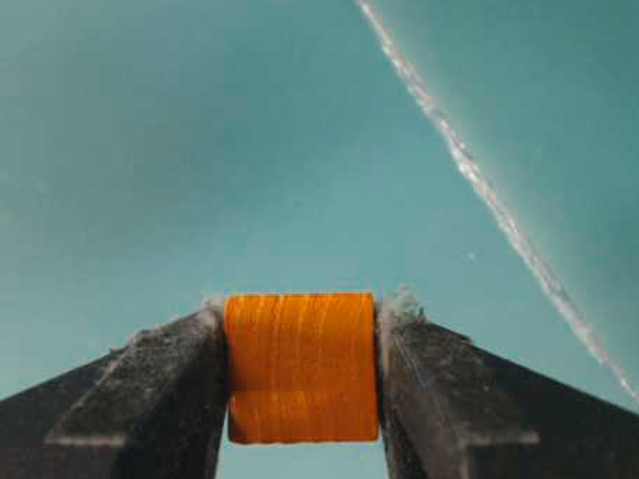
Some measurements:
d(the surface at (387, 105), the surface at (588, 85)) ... 6.5cm
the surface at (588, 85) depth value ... 30.1cm
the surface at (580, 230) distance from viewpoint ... 30.0cm
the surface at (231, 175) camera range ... 30.0cm
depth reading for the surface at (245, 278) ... 29.5cm
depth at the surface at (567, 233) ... 30.0cm
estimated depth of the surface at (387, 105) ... 30.5cm
